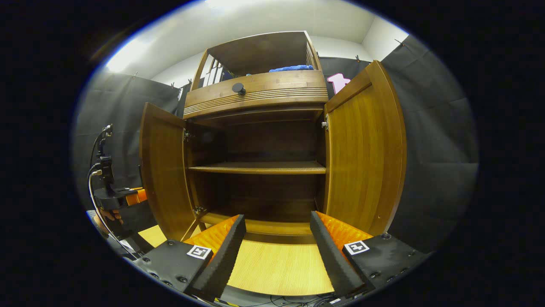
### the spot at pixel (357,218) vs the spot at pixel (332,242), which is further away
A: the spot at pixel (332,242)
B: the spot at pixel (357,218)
B

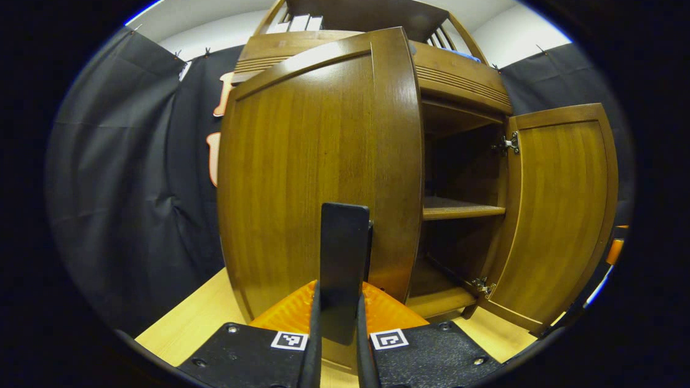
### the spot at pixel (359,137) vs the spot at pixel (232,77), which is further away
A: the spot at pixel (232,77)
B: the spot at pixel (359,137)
A

